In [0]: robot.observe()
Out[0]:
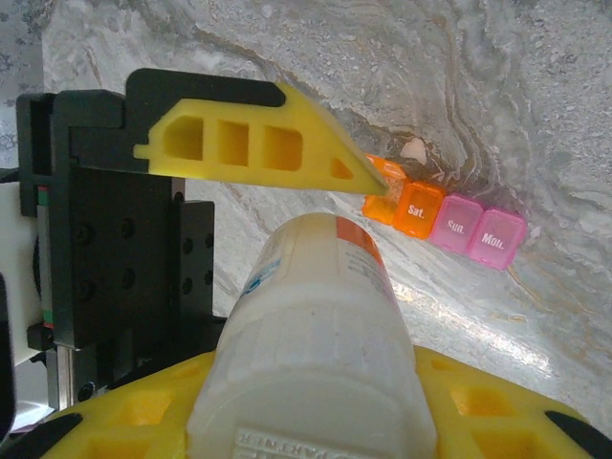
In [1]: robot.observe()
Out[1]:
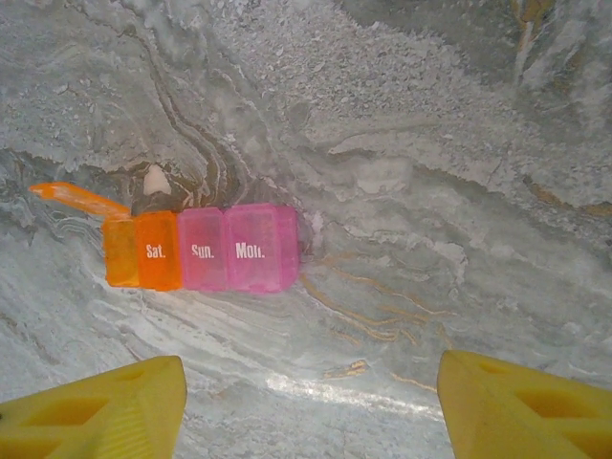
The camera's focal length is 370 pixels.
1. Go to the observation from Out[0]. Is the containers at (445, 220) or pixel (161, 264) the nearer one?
pixel (161, 264)
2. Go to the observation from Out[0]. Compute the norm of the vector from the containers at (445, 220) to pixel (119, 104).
~9.2 in
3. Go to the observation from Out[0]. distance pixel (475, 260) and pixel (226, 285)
~11.0 in
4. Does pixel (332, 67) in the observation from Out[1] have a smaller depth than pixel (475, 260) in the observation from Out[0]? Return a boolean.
true
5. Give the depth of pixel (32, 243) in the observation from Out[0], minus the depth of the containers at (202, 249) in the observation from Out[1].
-2.4 in
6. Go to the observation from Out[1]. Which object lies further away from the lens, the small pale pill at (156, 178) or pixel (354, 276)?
the small pale pill at (156, 178)
